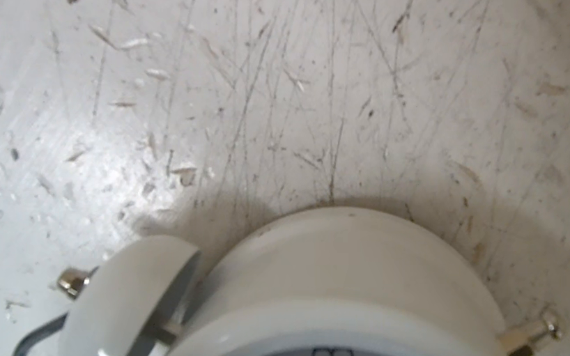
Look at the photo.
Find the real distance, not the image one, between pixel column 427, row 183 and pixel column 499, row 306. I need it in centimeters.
3.8 centimeters
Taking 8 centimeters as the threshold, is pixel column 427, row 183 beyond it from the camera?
Yes
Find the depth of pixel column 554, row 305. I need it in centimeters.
12.1 centimeters
